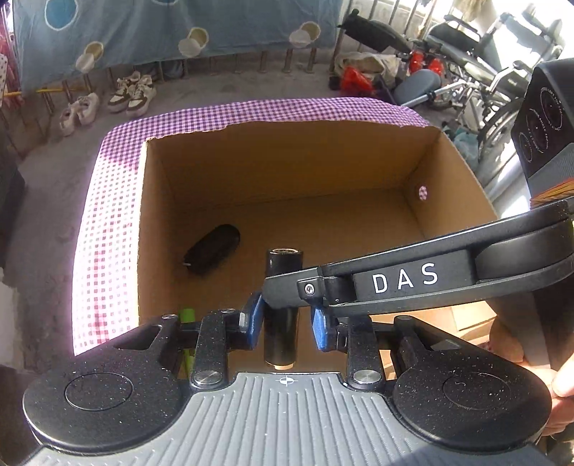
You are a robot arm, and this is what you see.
Depth estimate for point [269, 451], please. Reply in plain English.
Answer: Point [269, 451] appears at a camera distance of 1.6 inches.
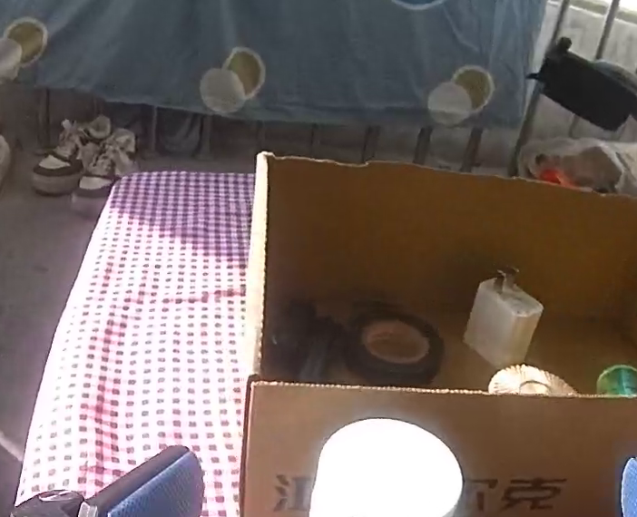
Depth estimate for point [262, 127], please. Reply in plain English.
Answer: Point [262, 127] appears at a camera distance of 67.6 inches.
